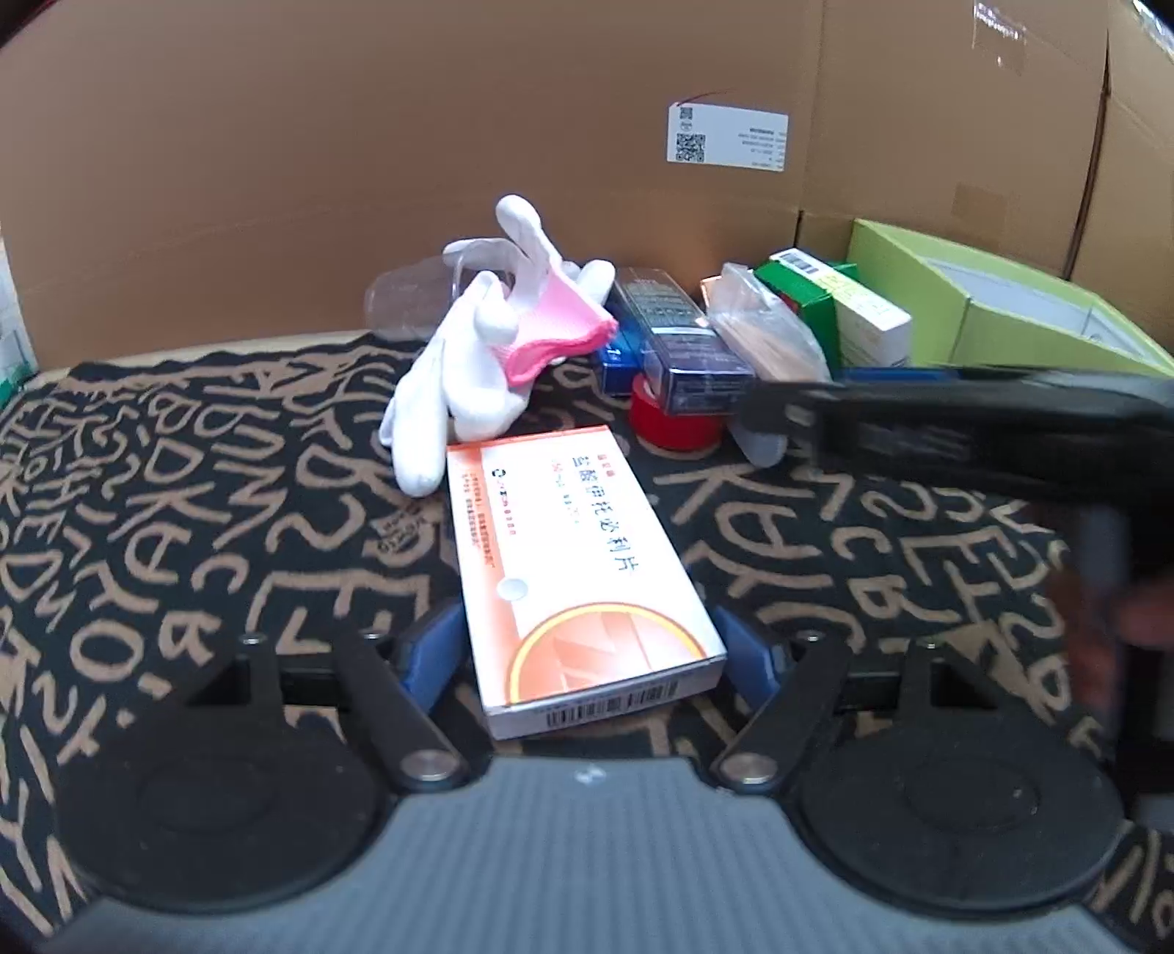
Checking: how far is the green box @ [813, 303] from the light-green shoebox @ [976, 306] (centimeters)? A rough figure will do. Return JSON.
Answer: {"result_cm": 9}
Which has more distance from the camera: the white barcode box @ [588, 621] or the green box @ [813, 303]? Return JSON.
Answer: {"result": "green box"}
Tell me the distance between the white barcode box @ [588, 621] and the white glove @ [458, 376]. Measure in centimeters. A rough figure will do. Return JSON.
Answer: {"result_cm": 12}
